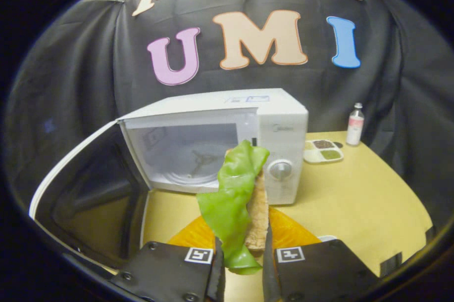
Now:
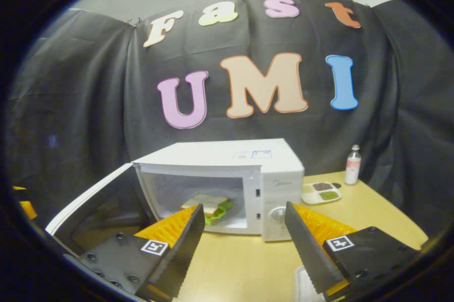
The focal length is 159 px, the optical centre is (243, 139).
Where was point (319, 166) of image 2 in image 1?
[320, 123]
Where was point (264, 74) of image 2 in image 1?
[260, 28]
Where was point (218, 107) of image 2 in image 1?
[211, 61]
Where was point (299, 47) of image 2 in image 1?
[298, 7]
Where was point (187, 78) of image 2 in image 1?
[178, 36]
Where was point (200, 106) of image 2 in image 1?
[192, 60]
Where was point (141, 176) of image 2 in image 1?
[127, 135]
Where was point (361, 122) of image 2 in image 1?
[364, 82]
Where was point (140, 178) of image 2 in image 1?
[126, 136]
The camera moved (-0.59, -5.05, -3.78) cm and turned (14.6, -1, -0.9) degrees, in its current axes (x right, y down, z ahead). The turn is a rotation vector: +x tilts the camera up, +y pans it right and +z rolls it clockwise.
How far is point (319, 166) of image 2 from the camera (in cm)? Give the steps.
In image 1: (320, 123)
Lens distortion: too large to triangulate
Estimated depth ~ 71.6 cm
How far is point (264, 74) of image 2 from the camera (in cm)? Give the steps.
In image 1: (260, 28)
Lens distortion: too large to triangulate
Estimated depth ~ 65.2 cm
